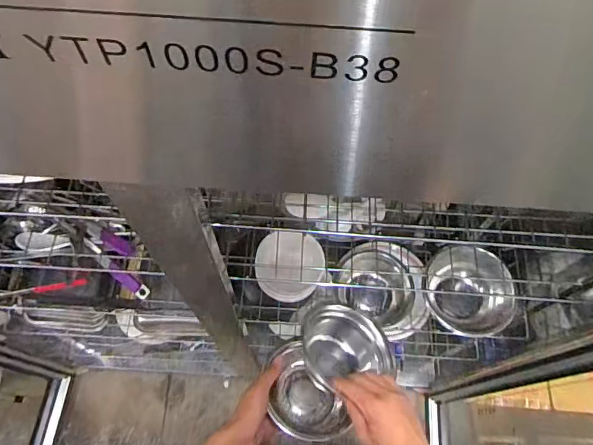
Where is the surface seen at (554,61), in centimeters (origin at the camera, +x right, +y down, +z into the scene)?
(35.6, -22.2, 63.7)

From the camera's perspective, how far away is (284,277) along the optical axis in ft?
2.903

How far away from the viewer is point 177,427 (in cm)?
160.9

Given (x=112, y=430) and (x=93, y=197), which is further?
(x=112, y=430)

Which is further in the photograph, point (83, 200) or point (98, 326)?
point (98, 326)

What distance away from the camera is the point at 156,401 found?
5.249 feet

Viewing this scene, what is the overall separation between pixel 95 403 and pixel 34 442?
0.239 m

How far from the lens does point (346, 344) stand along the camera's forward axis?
71.2 cm

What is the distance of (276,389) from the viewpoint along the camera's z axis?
0.712m

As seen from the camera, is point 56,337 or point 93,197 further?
point 56,337

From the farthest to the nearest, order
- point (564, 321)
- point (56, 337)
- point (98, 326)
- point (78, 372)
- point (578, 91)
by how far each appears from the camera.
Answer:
point (78, 372)
point (56, 337)
point (98, 326)
point (564, 321)
point (578, 91)

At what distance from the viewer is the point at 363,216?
0.913 metres

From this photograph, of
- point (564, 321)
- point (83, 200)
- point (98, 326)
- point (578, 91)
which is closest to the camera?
point (578, 91)

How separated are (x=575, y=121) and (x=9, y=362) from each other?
4.840 feet

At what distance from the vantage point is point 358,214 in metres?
0.912

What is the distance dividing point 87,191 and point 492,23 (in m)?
0.886

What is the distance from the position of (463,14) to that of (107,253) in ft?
2.506

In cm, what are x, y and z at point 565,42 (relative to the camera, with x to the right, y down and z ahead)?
(35.9, -24.0, 61.7)

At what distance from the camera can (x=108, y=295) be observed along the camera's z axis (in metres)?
1.175

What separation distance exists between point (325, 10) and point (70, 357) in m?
1.287

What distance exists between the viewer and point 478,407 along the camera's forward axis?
5.286 ft

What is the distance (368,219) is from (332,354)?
0.300 metres

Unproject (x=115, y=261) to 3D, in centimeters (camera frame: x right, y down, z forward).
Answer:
(-36.5, 7.8, 92.3)
